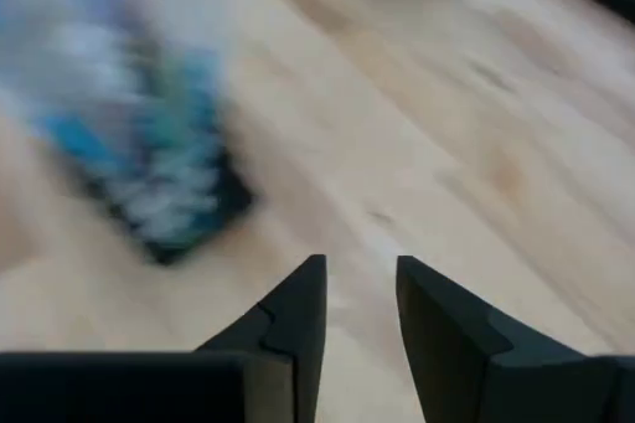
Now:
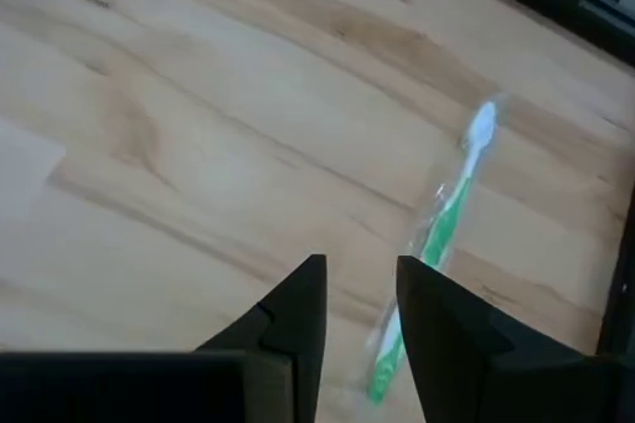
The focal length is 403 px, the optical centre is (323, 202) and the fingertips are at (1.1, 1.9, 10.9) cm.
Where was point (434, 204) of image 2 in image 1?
out of view
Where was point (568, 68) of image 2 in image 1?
out of view
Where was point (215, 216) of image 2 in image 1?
[552, 251]
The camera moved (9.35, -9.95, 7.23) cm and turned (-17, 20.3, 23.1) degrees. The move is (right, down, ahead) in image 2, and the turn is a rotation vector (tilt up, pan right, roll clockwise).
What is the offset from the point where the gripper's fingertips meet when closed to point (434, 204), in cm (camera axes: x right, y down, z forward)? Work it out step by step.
In image 1: out of view, so can't triangulate
Depth by eye ≈ 24.1 cm
Right of the camera = (x − centre x) × depth / focal length = (434 − 323) × 24.1 / 403 = 6.6 cm
Down from the camera = (y − centre y) × depth / focal length = (204 − 202) × 24.1 / 403 = 0.1 cm
Offset = (right, down, depth) − fingertips = (6.6, 0.1, 24.1) − (1.1, 1.9, 10.9) = (5.5, -1.8, 13.2) cm
If I closed now, would that point be between the fingertips? no
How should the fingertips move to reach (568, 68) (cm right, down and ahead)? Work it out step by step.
In image 1: out of view, so can't triangulate
Depth by eye ≈ 28.1 cm
Right of the camera ≈ 17.3 cm
Down from the camera ≈ -9.4 cm
Offset = (right, down, depth) − fingertips = (17.3, -9.4, 28.1) − (1.1, 1.9, 10.9) = (16.2, -11.3, 17.2) cm
If I closed now, would that point be between the fingertips? no
